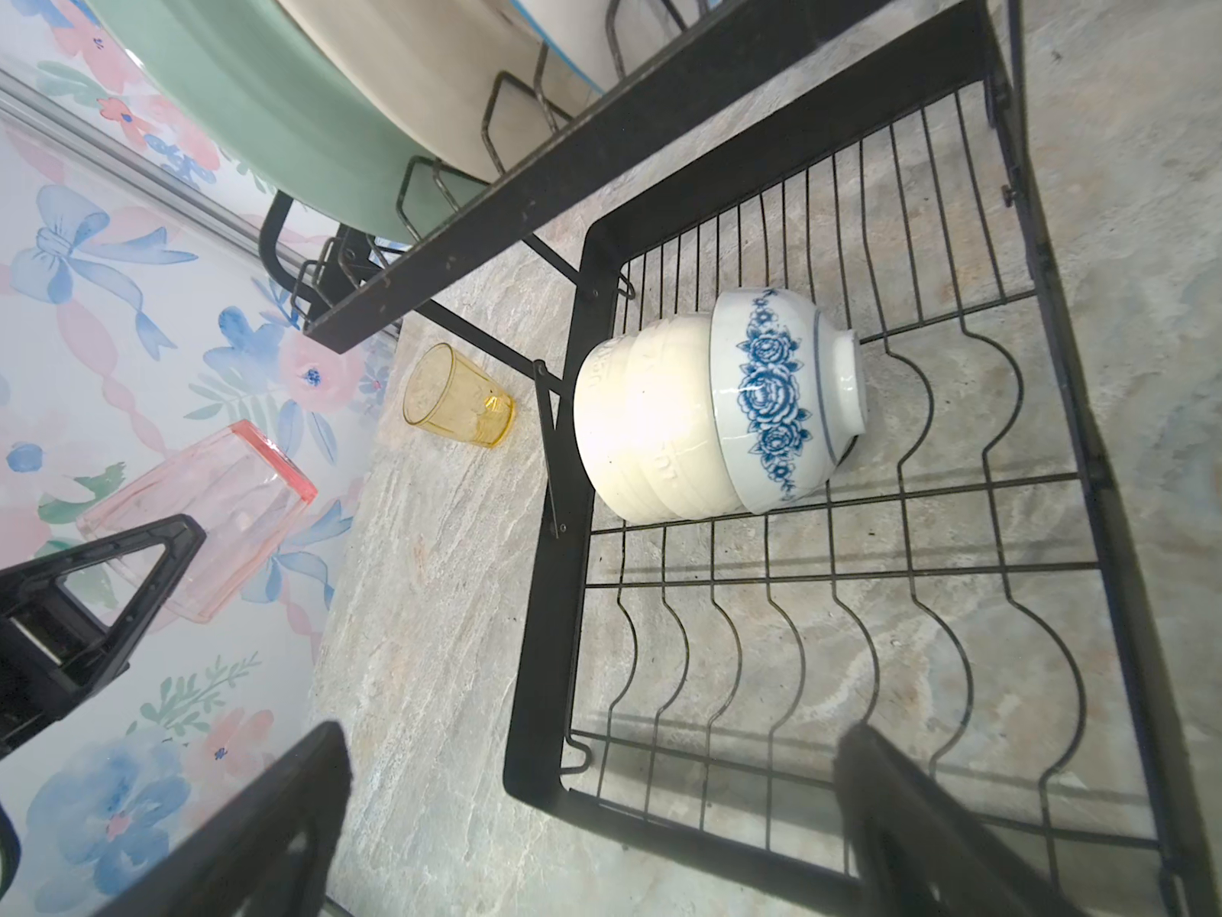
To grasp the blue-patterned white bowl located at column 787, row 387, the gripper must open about 69 millimetres.
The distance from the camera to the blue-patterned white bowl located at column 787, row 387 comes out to 229 millimetres.
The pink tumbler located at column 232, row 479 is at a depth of 291 millimetres.
